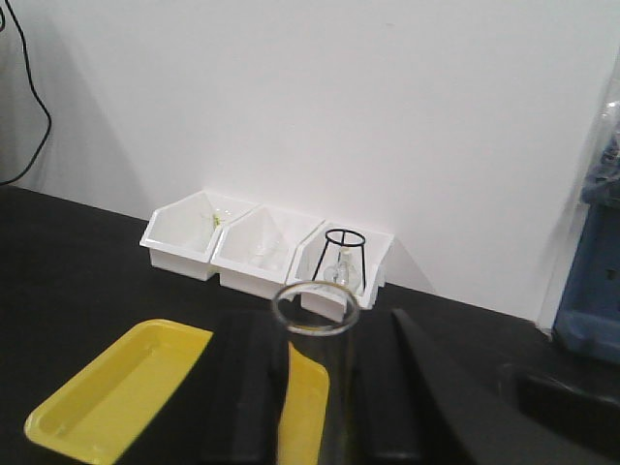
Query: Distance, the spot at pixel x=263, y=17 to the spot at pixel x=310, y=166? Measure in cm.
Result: 32.2
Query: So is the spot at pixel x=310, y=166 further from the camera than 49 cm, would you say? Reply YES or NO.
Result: YES
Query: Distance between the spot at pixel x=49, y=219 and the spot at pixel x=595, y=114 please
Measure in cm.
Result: 119.5
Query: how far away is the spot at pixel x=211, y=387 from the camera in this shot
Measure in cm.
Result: 8.8
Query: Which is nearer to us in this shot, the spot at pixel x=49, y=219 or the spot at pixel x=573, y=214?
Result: spot at pixel x=573, y=214
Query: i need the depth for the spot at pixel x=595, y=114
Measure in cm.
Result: 84.8
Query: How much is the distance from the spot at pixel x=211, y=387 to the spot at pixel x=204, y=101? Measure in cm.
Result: 106.7
